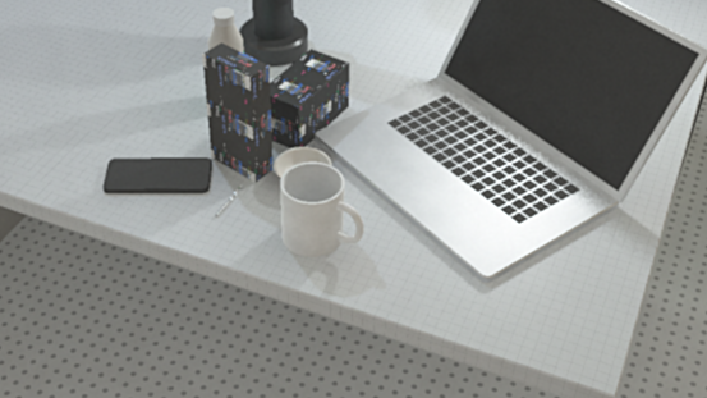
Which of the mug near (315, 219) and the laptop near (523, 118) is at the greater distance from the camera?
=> laptop
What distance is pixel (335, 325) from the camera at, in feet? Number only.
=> 7.2
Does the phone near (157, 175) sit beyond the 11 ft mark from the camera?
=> nope
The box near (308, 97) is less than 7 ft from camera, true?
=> yep
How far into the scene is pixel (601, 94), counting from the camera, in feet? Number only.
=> 4.4
